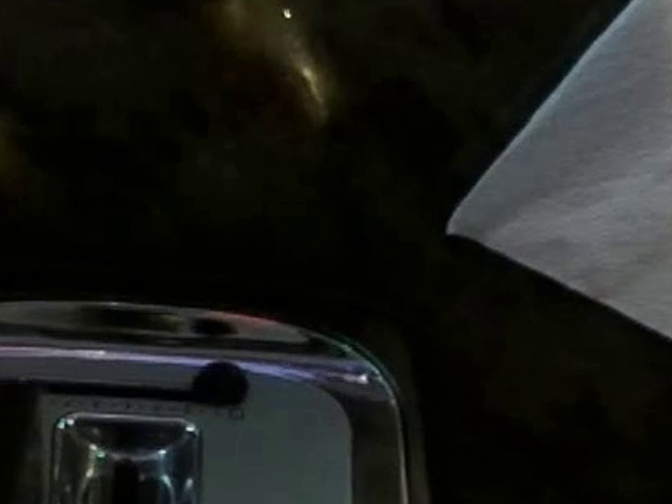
deeper of the point at (x=610, y=408) and the point at (x=114, y=323):
point at (x=610, y=408)
sensor-to-point at (x=134, y=2) distance (cm):
29.1
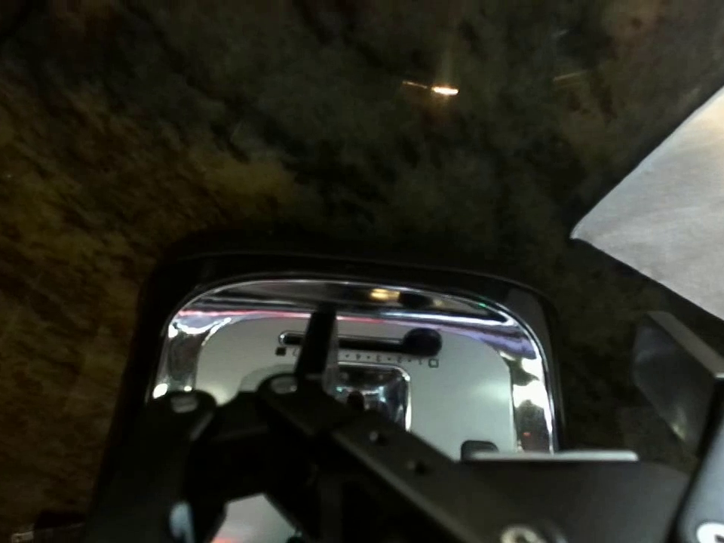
sensor-to-point at (x=404, y=384) distance (cm):
18.6
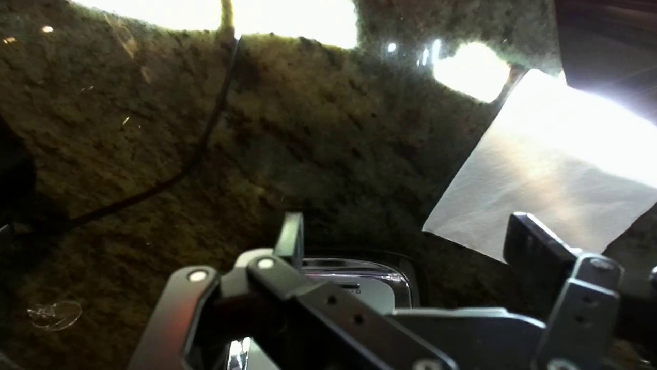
sensor-to-point at (x=590, y=135) distance (cm):
28.0
